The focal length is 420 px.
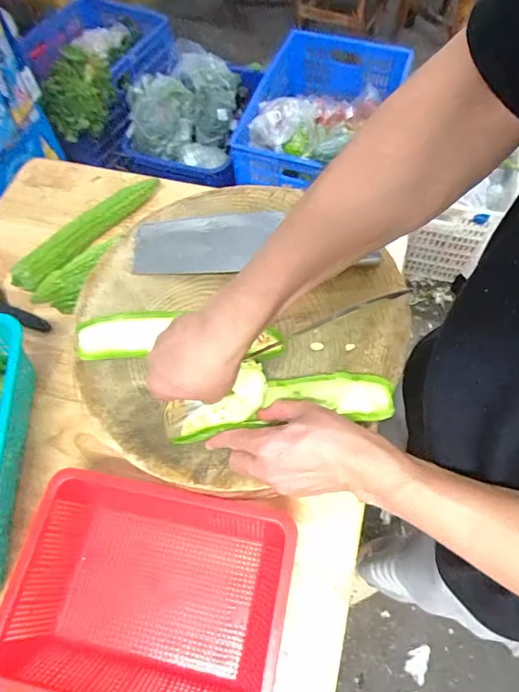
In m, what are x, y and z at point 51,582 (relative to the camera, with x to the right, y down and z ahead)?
(-0.254, 0.290, 0.517)

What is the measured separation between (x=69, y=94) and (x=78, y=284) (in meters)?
1.14

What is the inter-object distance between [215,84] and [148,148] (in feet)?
1.32

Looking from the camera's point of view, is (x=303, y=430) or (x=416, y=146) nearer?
(x=416, y=146)

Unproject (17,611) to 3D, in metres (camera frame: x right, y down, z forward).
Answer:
(-0.276, 0.304, 0.483)

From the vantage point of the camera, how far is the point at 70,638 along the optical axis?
0.51m

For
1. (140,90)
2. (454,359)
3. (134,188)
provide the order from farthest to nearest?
1. (140,90)
2. (134,188)
3. (454,359)

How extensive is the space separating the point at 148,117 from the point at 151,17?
0.56m

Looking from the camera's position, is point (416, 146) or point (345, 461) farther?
point (345, 461)

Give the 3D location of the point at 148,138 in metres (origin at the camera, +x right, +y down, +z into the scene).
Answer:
(-0.407, -0.763, 1.574)

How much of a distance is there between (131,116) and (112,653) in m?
1.71

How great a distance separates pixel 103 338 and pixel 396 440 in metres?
0.40

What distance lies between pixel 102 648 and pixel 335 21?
8.299 feet

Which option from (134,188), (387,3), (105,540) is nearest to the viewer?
(105,540)

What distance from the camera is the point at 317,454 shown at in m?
0.37

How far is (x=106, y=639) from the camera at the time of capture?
51.1cm

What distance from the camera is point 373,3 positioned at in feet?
6.47

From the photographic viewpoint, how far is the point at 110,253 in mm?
573

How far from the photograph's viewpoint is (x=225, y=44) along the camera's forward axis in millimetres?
2260

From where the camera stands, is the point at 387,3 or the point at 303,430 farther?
the point at 387,3

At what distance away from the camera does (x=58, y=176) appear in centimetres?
86.5

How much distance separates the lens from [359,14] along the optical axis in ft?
6.39

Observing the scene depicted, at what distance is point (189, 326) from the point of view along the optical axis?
34.4cm
